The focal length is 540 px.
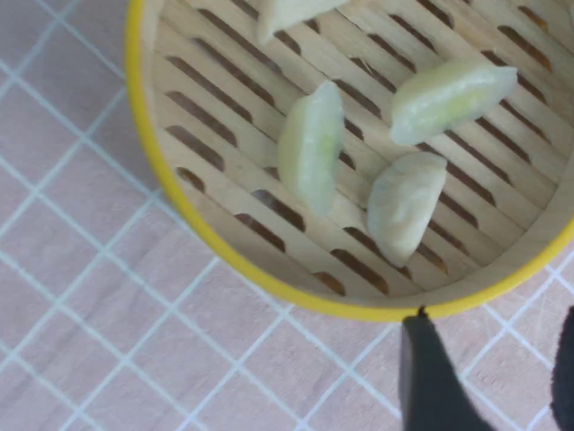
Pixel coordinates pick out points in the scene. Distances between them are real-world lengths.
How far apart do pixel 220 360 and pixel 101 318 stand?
7.0 centimetres

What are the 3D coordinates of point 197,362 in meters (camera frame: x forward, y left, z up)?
(0.301, 0.050, -0.082)

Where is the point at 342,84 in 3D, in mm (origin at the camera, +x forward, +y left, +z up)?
(273, -28, 65)

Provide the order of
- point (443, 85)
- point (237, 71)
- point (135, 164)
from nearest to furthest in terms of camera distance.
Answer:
point (443, 85), point (237, 71), point (135, 164)

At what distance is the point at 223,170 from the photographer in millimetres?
276

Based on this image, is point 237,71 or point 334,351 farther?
point 334,351

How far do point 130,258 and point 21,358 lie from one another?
82 mm

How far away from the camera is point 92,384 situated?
30.1 centimetres

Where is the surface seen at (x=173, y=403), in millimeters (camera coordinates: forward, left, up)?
(302, 63, -105)

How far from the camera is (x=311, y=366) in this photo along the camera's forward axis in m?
0.302

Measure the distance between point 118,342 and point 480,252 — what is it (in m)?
0.200

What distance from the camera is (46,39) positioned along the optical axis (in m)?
0.293

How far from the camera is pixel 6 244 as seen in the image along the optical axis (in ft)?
0.976

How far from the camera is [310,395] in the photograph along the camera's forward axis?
0.994ft

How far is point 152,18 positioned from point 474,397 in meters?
0.260

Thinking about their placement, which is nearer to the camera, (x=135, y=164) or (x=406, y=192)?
(x=406, y=192)

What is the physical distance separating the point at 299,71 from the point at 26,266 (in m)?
0.182

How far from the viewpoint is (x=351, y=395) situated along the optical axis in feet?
0.996

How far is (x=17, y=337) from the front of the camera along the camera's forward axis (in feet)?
0.984

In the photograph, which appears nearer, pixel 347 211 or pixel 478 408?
pixel 347 211

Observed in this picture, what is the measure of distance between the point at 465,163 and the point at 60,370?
24.5cm

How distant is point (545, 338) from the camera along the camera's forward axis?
304 mm

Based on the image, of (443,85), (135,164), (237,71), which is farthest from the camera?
(135,164)
